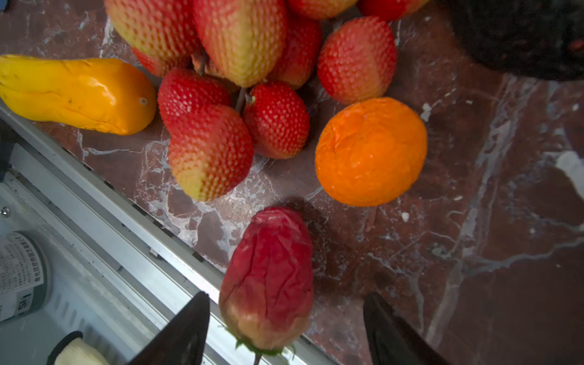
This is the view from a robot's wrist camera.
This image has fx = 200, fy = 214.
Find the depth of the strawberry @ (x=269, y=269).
9.6 cm, roughly.

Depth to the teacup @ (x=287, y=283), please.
I don't see the teacup anywhere in the frame.

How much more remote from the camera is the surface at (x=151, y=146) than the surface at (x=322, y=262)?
Close to 3.1 cm.

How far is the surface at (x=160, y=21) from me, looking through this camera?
Around 7.9 cm.

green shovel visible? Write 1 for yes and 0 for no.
0

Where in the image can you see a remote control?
I can't see the remote control here.

